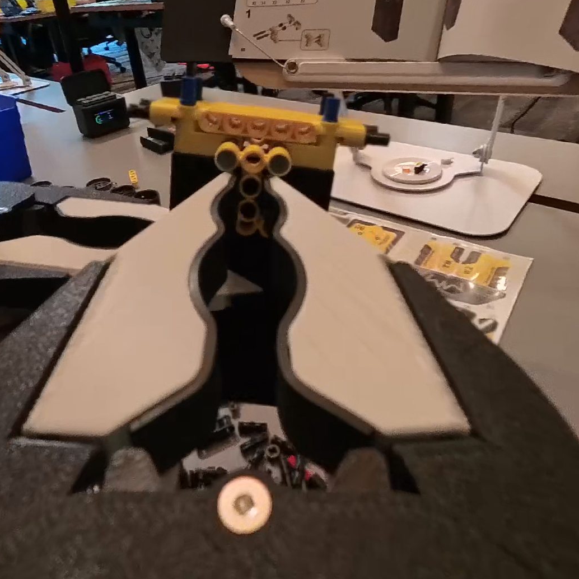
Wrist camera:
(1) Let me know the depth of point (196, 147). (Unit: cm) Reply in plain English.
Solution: The z-distance from the camera to point (196, 147) is 13.8 centimeters.
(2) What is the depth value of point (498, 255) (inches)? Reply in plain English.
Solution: The depth of point (498, 255) is 14.8 inches.
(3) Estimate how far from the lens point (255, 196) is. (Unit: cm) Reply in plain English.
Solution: Seen from the camera, point (255, 196) lies at a depth of 14.1 centimeters.
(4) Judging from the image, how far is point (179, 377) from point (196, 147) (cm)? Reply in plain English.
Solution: A straight line from point (179, 377) to point (196, 147) would be 8.9 centimeters long.
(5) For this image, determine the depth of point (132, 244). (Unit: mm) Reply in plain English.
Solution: The range from the camera to point (132, 244) is 98 millimeters.
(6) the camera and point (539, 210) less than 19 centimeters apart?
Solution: Nope
